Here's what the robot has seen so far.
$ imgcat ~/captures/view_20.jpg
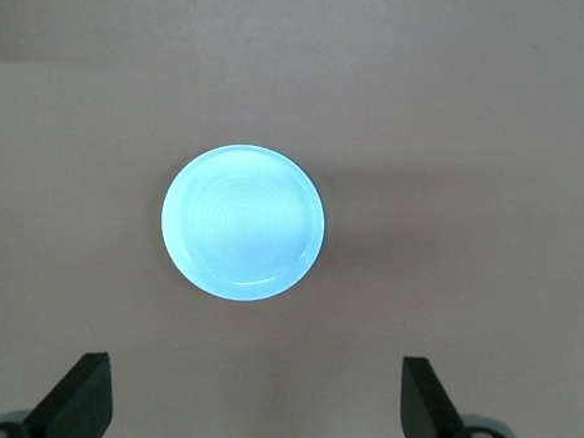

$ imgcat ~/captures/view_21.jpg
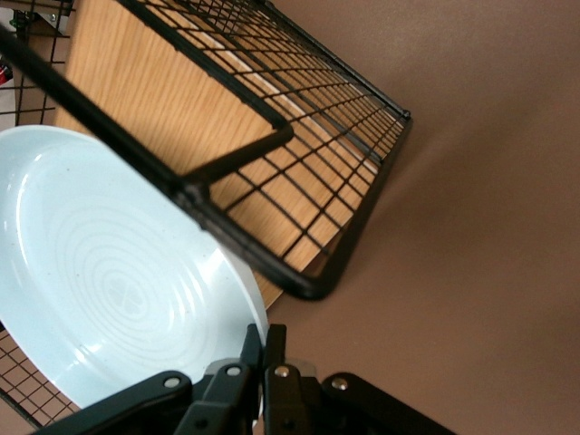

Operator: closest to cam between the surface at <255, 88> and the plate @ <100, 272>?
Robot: the surface at <255, 88>
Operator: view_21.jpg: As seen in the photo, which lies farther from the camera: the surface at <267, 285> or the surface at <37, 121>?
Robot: the surface at <37, 121>
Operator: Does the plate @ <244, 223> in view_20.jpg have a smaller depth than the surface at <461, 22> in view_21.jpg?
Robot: no
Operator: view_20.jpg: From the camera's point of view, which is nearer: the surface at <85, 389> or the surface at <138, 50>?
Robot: the surface at <85, 389>
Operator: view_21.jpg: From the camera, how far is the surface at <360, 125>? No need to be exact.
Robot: 167mm
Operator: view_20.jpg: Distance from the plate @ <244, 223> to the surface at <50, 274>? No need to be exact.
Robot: 243mm
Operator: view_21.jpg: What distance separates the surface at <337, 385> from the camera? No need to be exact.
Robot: 108mm
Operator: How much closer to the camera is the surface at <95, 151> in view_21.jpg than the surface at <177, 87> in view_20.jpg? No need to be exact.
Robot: 385mm
